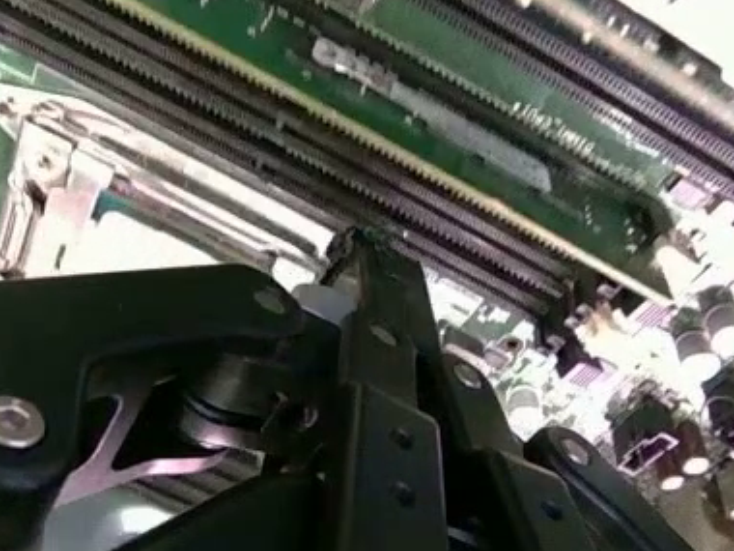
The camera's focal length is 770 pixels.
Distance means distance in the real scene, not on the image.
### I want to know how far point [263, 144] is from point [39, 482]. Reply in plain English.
The distance of point [263, 144] from point [39, 482] is about 4.1 inches.

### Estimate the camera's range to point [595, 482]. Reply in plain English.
In this image, the depth of point [595, 482] is roughly 4.6 inches.

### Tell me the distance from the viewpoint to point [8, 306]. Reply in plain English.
Point [8, 306] appears at a camera distance of 3.3 inches.

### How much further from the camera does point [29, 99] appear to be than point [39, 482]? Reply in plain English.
Measured from the camera, point [29, 99] sits behind point [39, 482] by 3.7 inches.

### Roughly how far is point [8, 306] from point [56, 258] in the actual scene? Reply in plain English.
The Euclidean distance from point [8, 306] to point [56, 258] measures 3.9 inches.

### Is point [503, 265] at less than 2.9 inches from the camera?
no

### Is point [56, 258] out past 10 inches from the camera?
no

